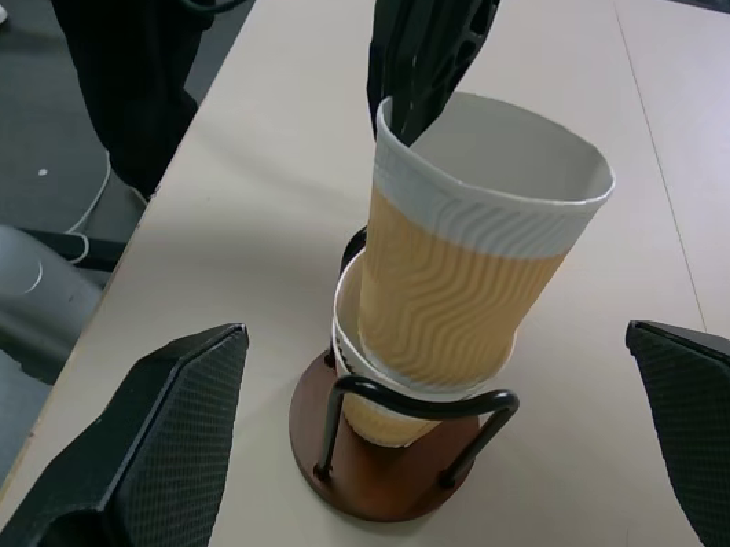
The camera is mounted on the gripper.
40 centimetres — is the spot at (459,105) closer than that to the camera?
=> Yes.
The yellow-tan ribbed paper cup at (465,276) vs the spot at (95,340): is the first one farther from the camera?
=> No.
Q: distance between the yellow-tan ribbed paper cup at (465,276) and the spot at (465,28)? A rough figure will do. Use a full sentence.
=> distance from the yellow-tan ribbed paper cup at (465,276) to the spot at (465,28) is roughly 0.07 metres
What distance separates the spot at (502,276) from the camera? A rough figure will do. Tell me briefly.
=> The spot at (502,276) is at a depth of 0.16 metres.
